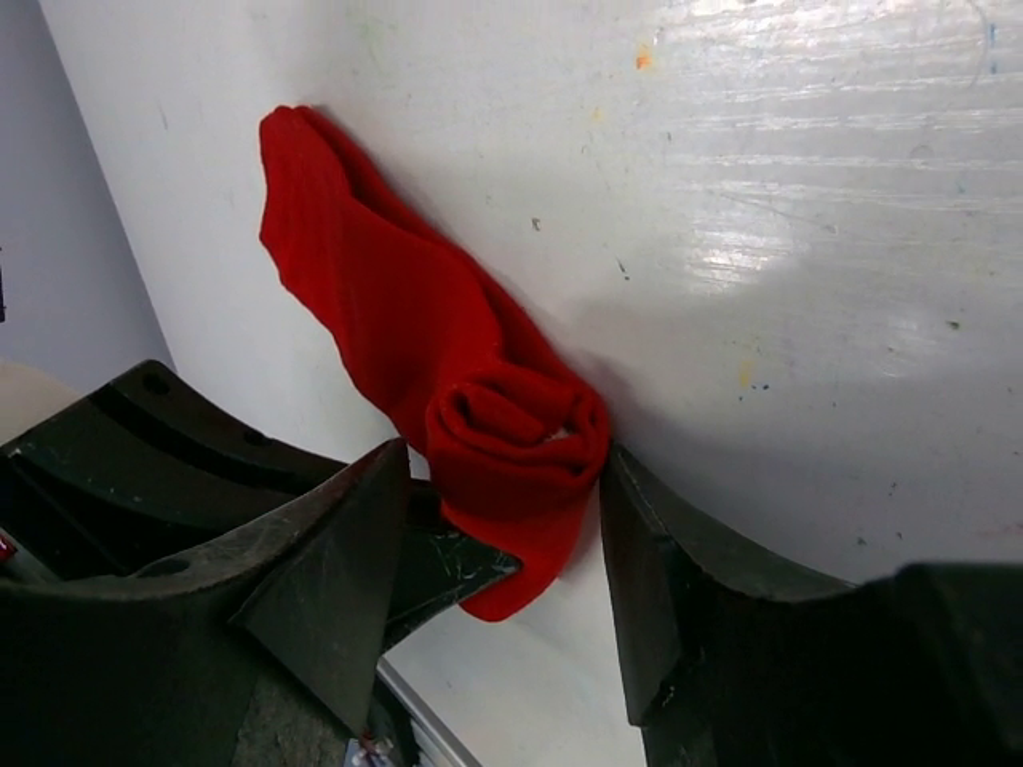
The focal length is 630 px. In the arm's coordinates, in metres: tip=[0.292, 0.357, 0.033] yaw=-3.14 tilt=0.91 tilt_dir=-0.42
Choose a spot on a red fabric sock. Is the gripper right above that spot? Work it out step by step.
Red fabric sock: at (438, 347)
Going straight down, the gripper lands at: (564, 426)
Offset right in the image ≈ -0.042 m
Offset up in the image ≈ 0.008 m
Image right, in the arm's axes = (cos(yaw), sin(yaw)) = (cos(-3.14), sin(-3.14)) = (-1.000, -0.002)
Image up, in the arm's axes = (-sin(yaw), cos(yaw)) = (0.002, -1.000)
Move = offset right × image right + offset up × image up = -0.042 × (-1.000, -0.002) + 0.008 × (0.002, -1.000) = (0.042, -0.008) m
Goal = tip + move = (0.292, 0.357) + (0.042, -0.008) = (0.334, 0.349) m
Length of the move = √(0.042² + (-0.008)²) = 0.043 m
Lined up (within 0.02 m)? 0.043 ≥ 0.02, so no
